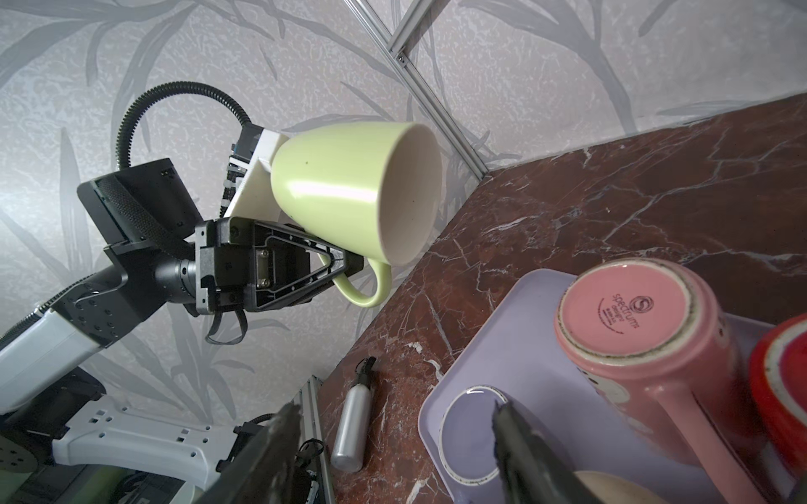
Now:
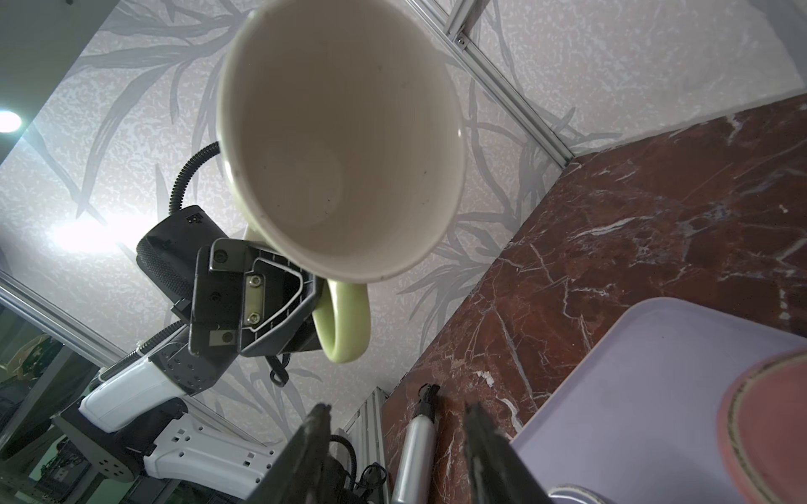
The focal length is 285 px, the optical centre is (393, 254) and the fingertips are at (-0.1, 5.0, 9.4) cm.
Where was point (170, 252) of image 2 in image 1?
[138, 200]
